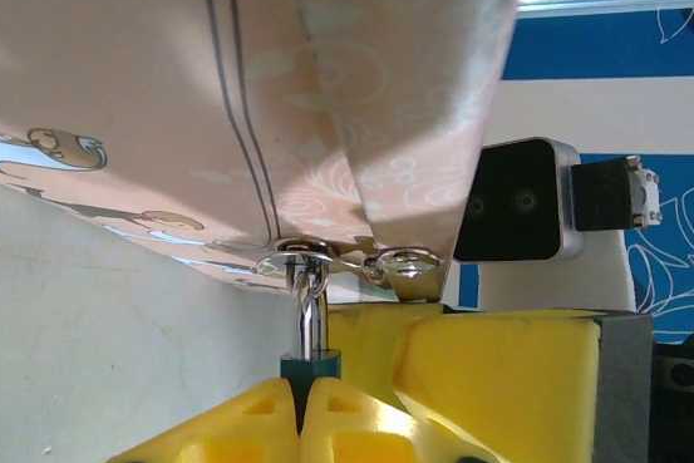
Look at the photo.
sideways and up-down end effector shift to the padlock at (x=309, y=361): 2 mm right and 7 mm up
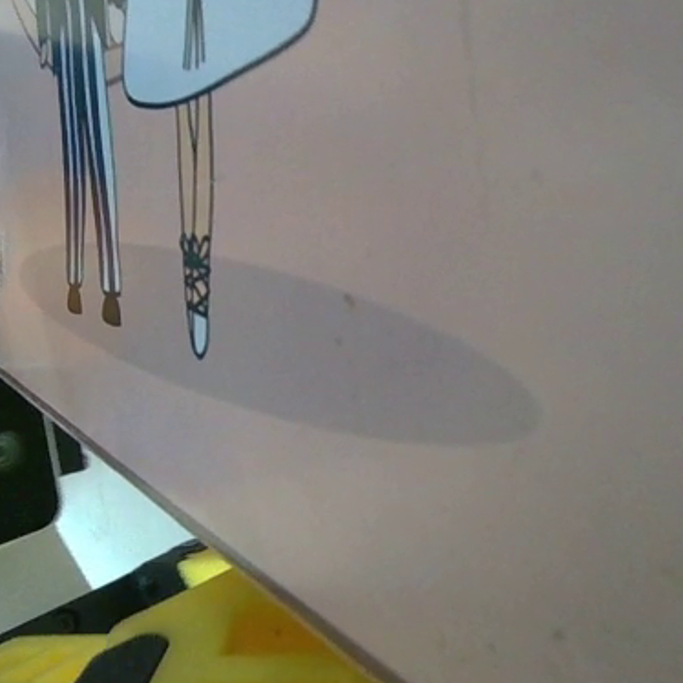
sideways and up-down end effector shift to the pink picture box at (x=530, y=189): 8 mm right and 59 mm up
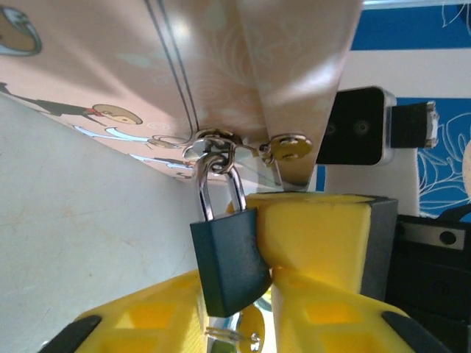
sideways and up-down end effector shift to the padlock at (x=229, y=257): 3 mm left and 16 mm up
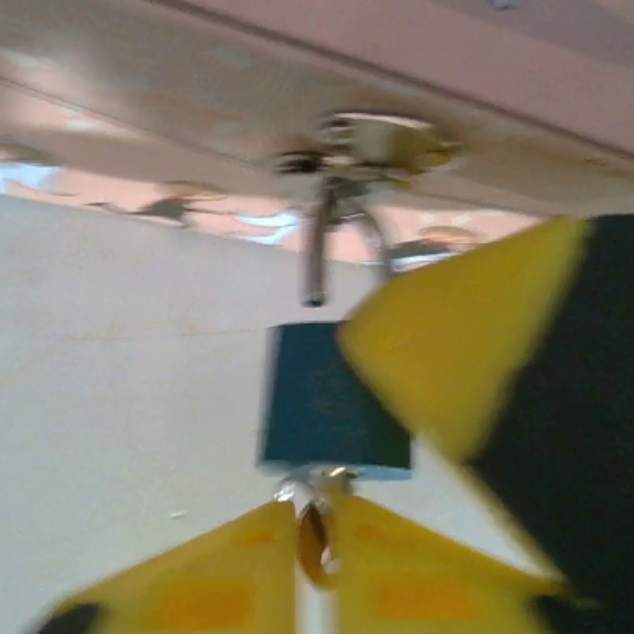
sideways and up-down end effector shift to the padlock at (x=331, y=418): 3 mm right and 17 mm up
